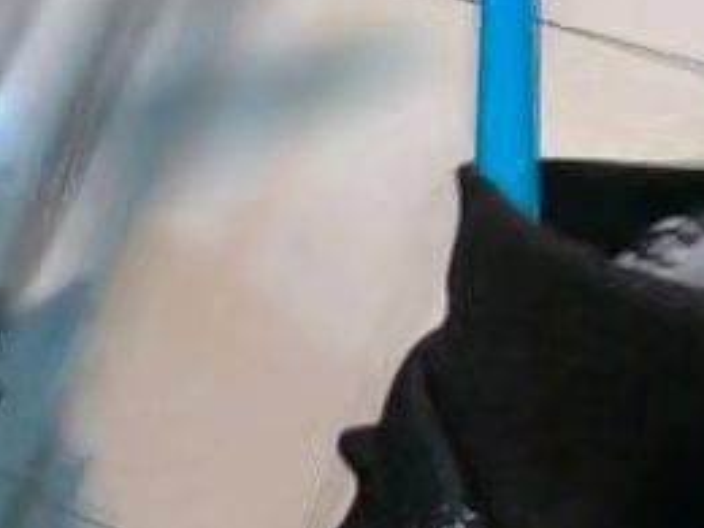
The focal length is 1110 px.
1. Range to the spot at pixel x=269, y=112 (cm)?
94.5 centimetres from the camera.
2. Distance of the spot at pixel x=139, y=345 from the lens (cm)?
It's about 93.8 centimetres away.
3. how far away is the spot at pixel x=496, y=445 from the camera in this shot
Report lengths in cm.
Its depth is about 6.4 centimetres.
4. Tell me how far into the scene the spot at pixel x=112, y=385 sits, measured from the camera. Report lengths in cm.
About 93.8 centimetres from the camera.
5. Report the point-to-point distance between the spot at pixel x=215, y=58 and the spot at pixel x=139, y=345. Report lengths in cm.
25.6 centimetres
